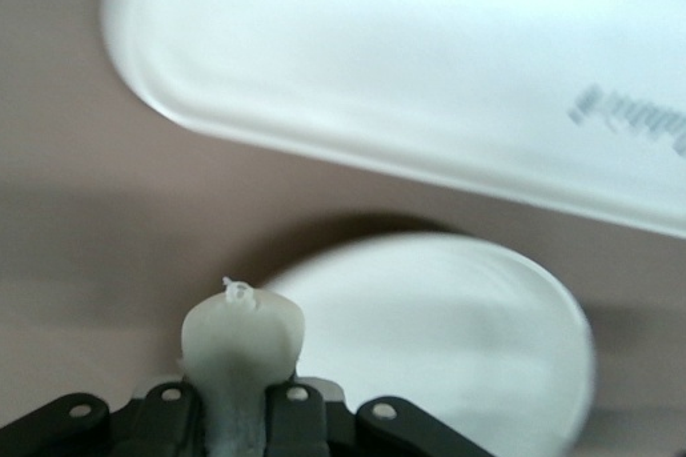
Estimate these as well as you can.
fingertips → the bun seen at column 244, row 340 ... 49 mm
